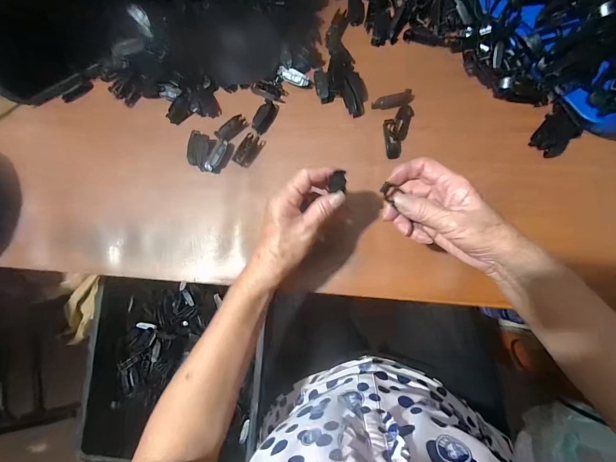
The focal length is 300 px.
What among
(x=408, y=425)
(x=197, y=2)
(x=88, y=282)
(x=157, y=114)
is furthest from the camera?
(x=88, y=282)

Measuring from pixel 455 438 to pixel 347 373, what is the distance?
159mm

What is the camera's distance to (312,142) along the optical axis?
0.438 metres

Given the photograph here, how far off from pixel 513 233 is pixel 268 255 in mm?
220

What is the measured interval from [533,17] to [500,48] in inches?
1.94

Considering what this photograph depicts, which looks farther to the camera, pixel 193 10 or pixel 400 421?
pixel 193 10

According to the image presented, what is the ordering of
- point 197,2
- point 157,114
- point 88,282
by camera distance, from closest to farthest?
point 197,2
point 157,114
point 88,282

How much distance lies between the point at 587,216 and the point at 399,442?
0.452 meters

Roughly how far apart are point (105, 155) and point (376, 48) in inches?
17.30

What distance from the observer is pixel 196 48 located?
0.431 meters

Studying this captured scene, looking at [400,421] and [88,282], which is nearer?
[400,421]

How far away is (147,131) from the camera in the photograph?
469 mm

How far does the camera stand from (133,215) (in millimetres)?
449

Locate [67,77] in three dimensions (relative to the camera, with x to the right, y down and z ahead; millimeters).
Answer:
(-392, -250, 493)

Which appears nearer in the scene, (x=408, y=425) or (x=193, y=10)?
(x=408, y=425)

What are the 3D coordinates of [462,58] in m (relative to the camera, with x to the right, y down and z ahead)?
(0.210, -0.236, 0.413)

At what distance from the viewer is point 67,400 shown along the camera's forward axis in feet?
3.134

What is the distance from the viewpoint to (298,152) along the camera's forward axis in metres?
0.438

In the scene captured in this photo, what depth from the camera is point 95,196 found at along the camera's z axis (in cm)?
45.9

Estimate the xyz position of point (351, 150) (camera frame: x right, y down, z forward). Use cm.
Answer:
(6.2, -11.4, 42.9)

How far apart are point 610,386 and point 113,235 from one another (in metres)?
0.591

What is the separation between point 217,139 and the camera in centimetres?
43.5

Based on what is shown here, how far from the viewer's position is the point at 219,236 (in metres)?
0.426
